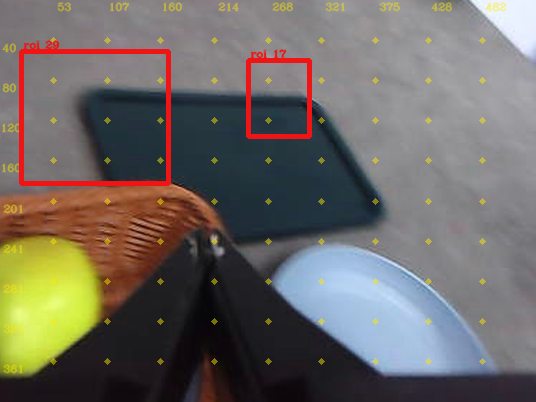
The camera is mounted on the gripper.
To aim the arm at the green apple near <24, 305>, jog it 86 millimetres left and 119 millimetres down.
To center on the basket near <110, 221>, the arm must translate left.
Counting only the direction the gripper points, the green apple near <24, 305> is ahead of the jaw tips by 144 millimetres.
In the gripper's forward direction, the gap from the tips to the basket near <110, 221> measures 246 millimetres.
